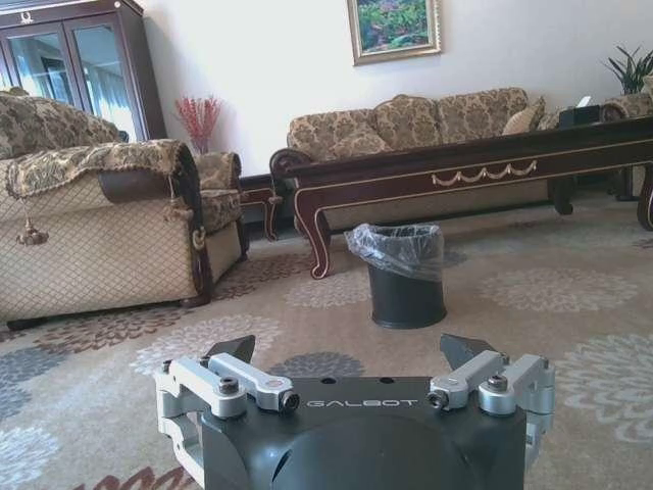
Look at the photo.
The image puts the bin seen at column 405, row 276 at a depth of 112 cm.
From the viewpoint of this photo, the table seen at column 459, row 168 is 174 cm away.
In the real scene, the bin seen at column 405, row 276 and the table seen at column 459, row 168 are separated by 83 cm, point to point.
Straight-line distance, the spot at pixel column 260, row 167 to the spot at pixel column 535, row 82: 263 cm.
The spot at pixel column 124, row 208 sits 153 cm from the camera.
From the lens, the spot at pixel column 260, row 167 is about 378 cm away.
The camera is separated from the spot at pixel column 433, row 75 by 364 cm.
The spot at pixel column 180, row 126 lies at roughly 372 cm from the camera.
